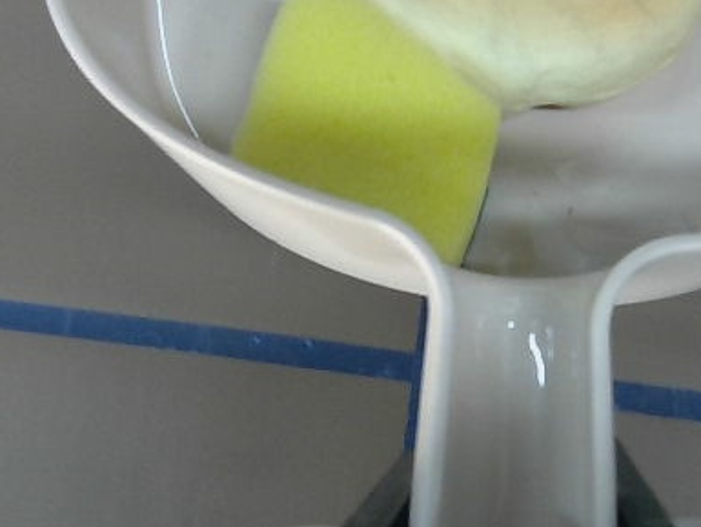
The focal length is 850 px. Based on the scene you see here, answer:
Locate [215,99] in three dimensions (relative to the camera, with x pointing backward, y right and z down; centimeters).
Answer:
(-22.8, -3.4, -4.2)

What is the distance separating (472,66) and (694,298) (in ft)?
0.393

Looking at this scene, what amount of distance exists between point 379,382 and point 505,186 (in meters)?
0.085

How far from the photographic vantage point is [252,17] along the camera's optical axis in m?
0.234

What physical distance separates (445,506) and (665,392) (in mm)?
156

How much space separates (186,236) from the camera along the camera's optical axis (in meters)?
0.291

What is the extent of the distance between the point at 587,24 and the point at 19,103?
0.670ft

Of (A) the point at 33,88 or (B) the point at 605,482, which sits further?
(A) the point at 33,88

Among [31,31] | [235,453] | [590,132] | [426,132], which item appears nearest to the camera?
[426,132]

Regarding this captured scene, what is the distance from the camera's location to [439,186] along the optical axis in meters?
0.199

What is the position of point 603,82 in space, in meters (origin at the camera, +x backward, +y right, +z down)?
(-0.207, 0.062, -0.045)

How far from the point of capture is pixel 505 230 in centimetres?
21.6

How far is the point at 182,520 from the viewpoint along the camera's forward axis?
0.270 meters

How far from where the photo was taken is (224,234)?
290 millimetres

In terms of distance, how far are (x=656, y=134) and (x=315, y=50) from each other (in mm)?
91

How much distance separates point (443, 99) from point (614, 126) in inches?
2.03

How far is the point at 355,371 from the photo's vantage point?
275 mm

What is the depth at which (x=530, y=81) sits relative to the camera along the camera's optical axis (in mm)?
205

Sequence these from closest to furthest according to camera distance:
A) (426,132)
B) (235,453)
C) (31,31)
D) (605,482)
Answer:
(605,482), (426,132), (235,453), (31,31)

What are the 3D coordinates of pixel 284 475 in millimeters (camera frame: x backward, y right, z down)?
(-270, -20, 67)

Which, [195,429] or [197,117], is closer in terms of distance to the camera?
[197,117]

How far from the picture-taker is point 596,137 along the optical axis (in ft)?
0.727
